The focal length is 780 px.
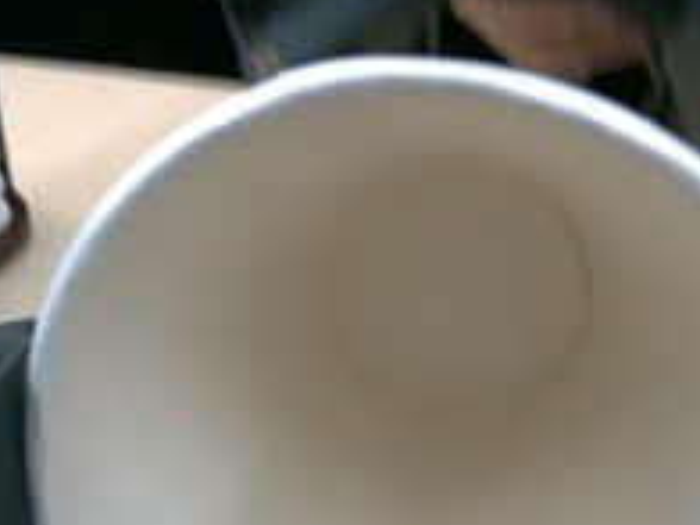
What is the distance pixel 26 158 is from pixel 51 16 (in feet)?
1.079

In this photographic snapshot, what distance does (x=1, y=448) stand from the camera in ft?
0.230

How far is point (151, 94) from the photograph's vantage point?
0.550 meters

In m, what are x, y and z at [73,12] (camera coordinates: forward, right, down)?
(0.714, -0.256, -0.230)

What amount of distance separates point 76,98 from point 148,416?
510 mm

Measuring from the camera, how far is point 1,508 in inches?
2.75

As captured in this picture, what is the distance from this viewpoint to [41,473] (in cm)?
7.3

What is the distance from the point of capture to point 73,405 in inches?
2.91

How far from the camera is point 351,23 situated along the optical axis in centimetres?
14.1

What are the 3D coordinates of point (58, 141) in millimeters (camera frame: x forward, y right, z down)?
(476, -181, -75)

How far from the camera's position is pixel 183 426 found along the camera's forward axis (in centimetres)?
8.3

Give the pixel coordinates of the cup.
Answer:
(458, 405)

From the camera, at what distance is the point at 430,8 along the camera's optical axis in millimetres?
140

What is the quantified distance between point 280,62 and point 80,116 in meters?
0.413

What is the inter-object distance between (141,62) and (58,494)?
701 millimetres
